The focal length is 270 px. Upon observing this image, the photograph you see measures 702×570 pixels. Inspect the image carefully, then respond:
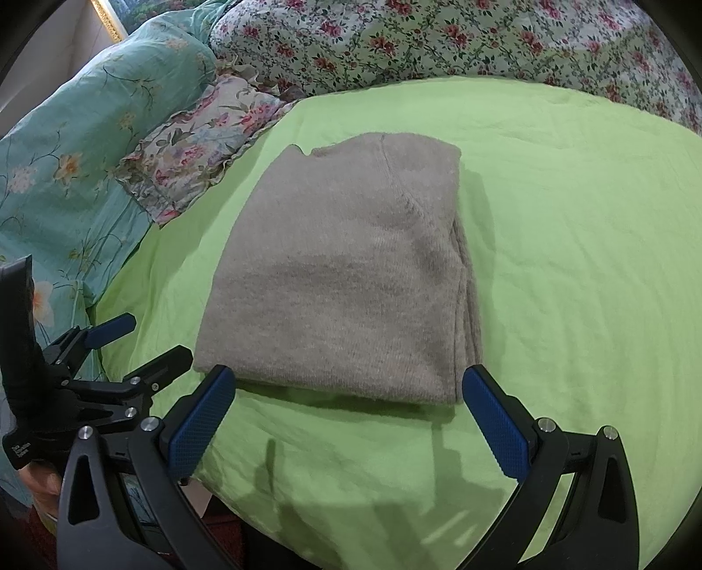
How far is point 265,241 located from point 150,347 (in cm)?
24.8

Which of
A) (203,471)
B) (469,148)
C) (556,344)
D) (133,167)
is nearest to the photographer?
(556,344)

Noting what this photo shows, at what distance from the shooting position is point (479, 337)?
156 mm

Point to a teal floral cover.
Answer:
(83, 144)

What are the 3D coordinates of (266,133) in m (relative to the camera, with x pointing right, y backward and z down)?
(-0.180, -0.518, -0.348)

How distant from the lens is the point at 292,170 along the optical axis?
288 millimetres

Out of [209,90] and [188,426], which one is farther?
[209,90]

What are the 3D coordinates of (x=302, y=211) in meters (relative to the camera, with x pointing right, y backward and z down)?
(-0.039, -0.229, -0.068)

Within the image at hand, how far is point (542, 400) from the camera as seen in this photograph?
0.135 m

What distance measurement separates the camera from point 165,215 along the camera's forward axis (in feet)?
1.658

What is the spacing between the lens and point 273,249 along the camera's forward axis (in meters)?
0.216

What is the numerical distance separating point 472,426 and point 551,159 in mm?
315

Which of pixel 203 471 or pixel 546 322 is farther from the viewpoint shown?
pixel 203 471

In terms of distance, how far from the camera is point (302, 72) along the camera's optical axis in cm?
48.7

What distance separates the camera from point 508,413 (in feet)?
0.232

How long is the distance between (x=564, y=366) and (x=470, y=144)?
28.5cm

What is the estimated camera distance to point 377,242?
19.3 cm

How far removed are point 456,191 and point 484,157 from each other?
0.443 ft
